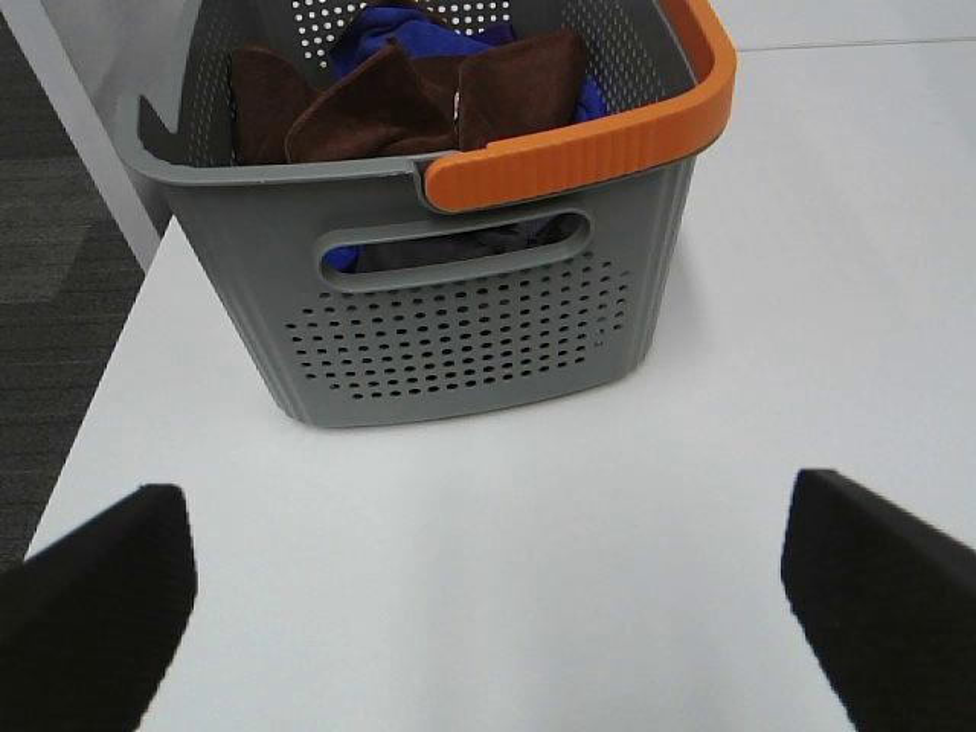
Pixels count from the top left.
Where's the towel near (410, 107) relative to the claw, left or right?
left
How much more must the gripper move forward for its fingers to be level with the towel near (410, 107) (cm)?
40.4 cm
